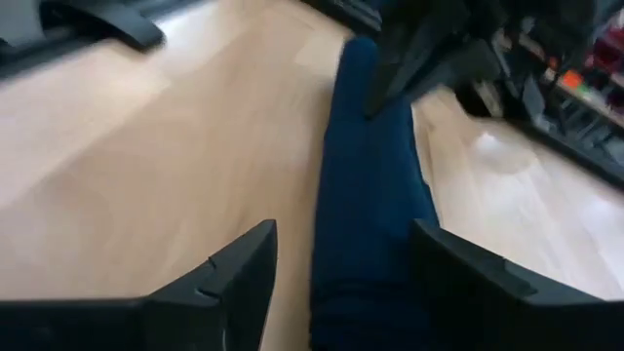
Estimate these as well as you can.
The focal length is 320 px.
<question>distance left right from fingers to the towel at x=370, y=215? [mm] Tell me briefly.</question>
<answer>13 mm right, roughly.</answer>
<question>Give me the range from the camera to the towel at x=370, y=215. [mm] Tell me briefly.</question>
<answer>The depth is 129 mm.</answer>
